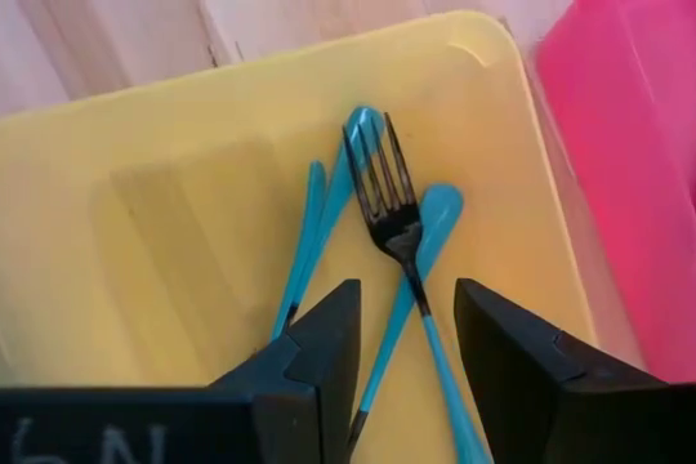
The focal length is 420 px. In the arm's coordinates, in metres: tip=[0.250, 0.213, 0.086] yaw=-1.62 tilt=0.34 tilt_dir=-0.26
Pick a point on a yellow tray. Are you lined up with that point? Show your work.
Yellow tray: pixel (123, 221)
Spot straight below the gripper: (386, 263)
Offset right in the picture ≈ -0.119 m
Offset up in the picture ≈ 0.020 m
Picture right, in the arm's axes = (cos(yaw), sin(yaw)) = (cos(-1.62), sin(-1.62)) = (-0.049, -0.999)
Picture up, in the arm's axes = (-sin(yaw), cos(yaw)) = (0.999, -0.049)
Move = offset right × picture right + offset up × picture up = -0.119 × (-0.049, -0.999) + 0.020 × (0.999, -0.049) = (0.026, 0.118) m
Target = tip + move = (0.250, 0.213) + (0.026, 0.118) = (0.276, 0.331) m
Length of the move = √(0.026² + 0.118²) = 0.121 m
Lined up (within 0.02 m)? 0.121 ≥ 0.02, so no
